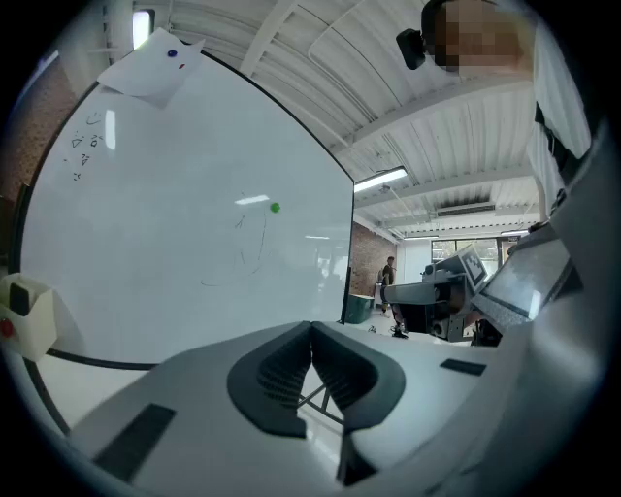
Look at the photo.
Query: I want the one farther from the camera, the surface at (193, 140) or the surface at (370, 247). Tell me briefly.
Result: I'd go with the surface at (370, 247).
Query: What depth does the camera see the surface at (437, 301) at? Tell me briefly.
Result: It's 17.0 cm away.
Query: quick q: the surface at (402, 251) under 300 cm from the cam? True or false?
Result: false
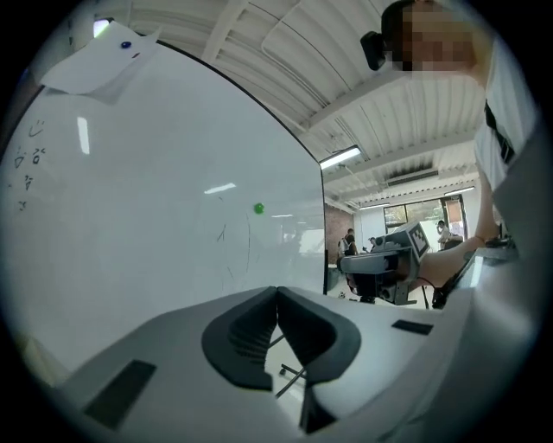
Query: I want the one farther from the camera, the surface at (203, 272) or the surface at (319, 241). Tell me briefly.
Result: I'd go with the surface at (319, 241).
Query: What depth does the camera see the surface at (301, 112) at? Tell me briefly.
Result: It's 160.9 cm away.
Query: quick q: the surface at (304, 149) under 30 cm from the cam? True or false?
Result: false
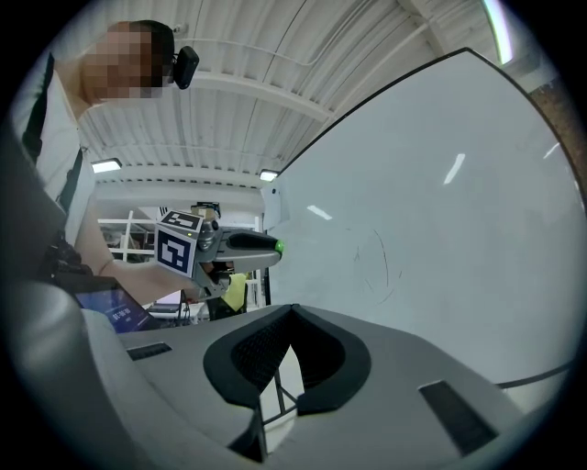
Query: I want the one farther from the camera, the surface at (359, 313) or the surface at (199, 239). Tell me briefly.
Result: I'd go with the surface at (359, 313).
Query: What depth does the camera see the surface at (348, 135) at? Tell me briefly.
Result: It's 41.9 cm away.
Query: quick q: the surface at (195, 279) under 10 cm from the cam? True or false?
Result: false
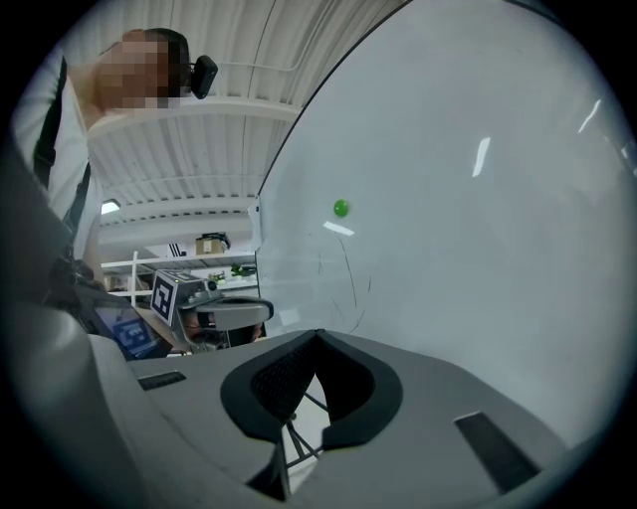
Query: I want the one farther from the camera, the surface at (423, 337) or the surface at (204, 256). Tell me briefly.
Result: I'd go with the surface at (204, 256).
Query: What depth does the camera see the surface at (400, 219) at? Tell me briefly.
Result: It's 18.6 cm away.
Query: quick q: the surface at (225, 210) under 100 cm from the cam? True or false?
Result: false
